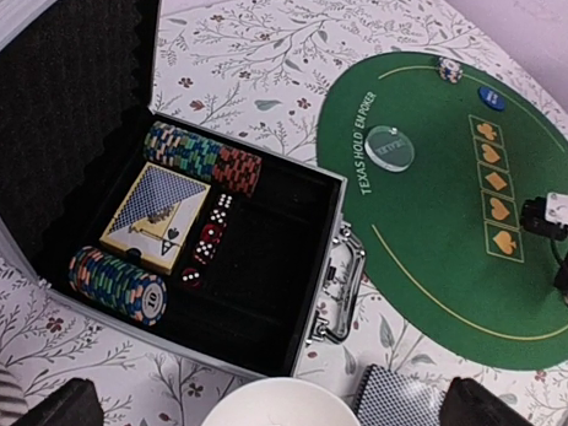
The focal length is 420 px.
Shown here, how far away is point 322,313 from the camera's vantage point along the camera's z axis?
1.184ft

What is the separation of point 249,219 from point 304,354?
0.130 meters

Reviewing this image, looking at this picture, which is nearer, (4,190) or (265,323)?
(4,190)

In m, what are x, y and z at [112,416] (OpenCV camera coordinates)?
(-0.130, 0.158, 0.277)

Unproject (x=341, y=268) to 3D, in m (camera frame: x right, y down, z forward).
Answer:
(0.054, 0.051, 0.386)

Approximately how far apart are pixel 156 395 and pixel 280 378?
106 millimetres

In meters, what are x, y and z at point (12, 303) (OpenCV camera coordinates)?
(-0.228, 0.080, 0.298)

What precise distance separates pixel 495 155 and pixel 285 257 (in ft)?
1.123

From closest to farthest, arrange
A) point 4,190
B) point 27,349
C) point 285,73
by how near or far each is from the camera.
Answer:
point 4,190 < point 27,349 < point 285,73

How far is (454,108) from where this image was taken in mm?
548

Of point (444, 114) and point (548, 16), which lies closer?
point (444, 114)

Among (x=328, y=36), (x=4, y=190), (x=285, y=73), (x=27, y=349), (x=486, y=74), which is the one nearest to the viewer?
(x=4, y=190)

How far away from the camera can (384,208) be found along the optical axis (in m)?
0.431

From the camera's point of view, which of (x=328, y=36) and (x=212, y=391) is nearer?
(x=212, y=391)

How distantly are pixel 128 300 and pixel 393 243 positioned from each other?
0.256 meters

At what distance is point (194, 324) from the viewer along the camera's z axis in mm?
325

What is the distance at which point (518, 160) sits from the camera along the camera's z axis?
52.8cm

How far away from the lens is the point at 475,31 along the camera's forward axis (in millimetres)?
703

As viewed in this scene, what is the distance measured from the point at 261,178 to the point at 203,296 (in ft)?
0.433

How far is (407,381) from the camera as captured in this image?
0.319 meters

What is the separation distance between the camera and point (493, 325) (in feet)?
1.269

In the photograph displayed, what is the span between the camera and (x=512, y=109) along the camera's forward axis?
0.589m

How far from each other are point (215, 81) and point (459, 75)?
368mm
